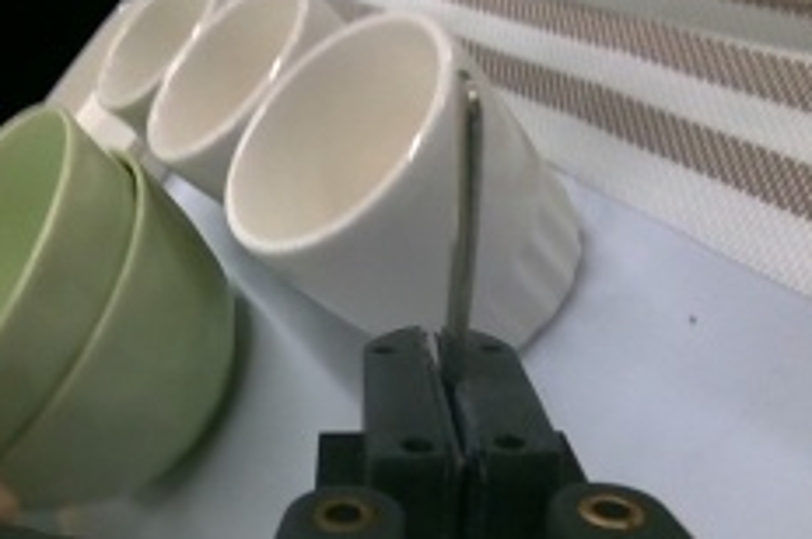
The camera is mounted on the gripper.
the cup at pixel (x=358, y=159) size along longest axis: 86 millimeters.
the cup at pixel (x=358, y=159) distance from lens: 196 millimeters.
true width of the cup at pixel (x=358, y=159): 56 millimeters.
